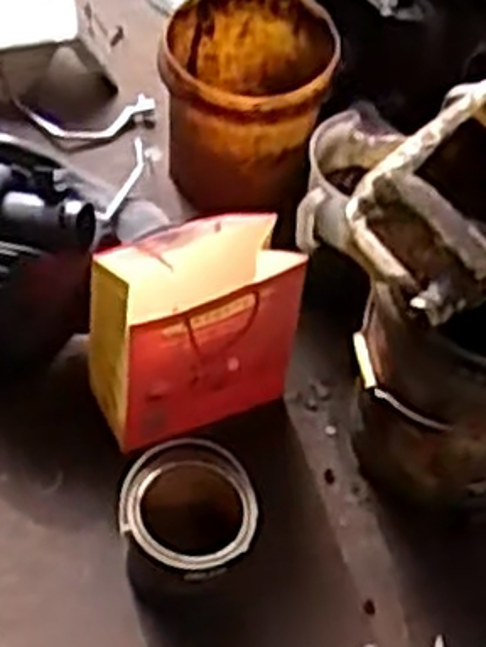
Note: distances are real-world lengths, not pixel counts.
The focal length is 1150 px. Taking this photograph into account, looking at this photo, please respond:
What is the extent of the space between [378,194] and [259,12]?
0.642 meters

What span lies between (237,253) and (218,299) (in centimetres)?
7.7

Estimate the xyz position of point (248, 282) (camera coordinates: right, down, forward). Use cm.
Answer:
(0.6, -5.1, 144.6)

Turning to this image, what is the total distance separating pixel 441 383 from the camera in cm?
135.2

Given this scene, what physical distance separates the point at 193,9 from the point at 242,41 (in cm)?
12.1

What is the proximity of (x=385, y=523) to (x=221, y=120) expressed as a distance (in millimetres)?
629

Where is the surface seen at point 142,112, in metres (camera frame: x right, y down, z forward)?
(-0.174, -0.363, 1.995)

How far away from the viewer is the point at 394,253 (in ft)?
4.291

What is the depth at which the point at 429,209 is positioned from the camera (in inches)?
50.81

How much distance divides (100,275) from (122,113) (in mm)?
626

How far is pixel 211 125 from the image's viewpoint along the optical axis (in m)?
1.727

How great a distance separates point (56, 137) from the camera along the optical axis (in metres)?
1.934

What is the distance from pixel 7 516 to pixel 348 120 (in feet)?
2.462

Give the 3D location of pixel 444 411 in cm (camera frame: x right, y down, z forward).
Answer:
(23.7, 10.6, 137.8)

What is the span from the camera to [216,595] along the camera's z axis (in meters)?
1.487

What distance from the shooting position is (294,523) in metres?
1.546

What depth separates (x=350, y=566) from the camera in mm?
1534

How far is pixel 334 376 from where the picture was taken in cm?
174.2
